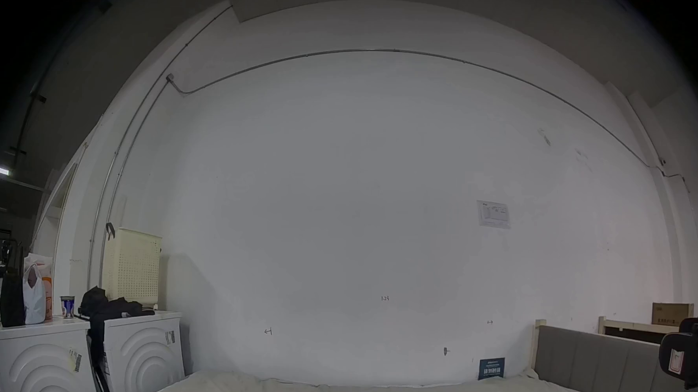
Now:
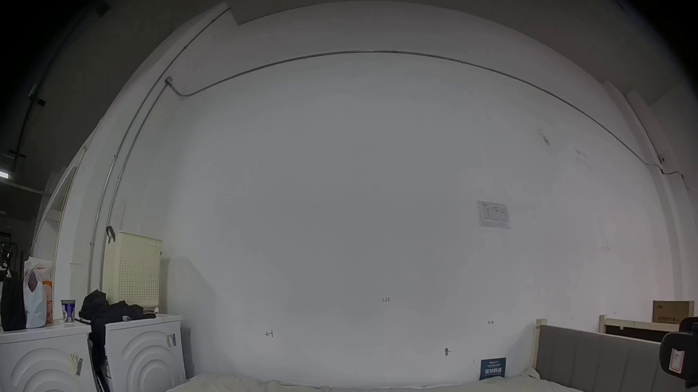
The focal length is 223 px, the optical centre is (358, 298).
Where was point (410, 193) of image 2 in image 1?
[410, 192]
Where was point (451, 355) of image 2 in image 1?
[450, 354]
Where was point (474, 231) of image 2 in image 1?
[474, 231]
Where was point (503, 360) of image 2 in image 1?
[502, 360]
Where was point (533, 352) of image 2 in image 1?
[532, 352]
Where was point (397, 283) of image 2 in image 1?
[396, 282]
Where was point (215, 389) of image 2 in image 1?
[214, 386]
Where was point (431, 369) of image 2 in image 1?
[430, 368]
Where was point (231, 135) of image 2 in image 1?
[232, 133]
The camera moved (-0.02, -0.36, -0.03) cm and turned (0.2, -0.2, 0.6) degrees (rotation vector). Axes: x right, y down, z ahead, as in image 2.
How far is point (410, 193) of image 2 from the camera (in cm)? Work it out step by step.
In image 1: (410, 192)
Lens distortion: too large to triangulate
Depth ≈ 115.7 cm
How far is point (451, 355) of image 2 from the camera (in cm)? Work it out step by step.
In image 1: (450, 354)
Lens distortion: too large to triangulate
Depth ≈ 114.5 cm
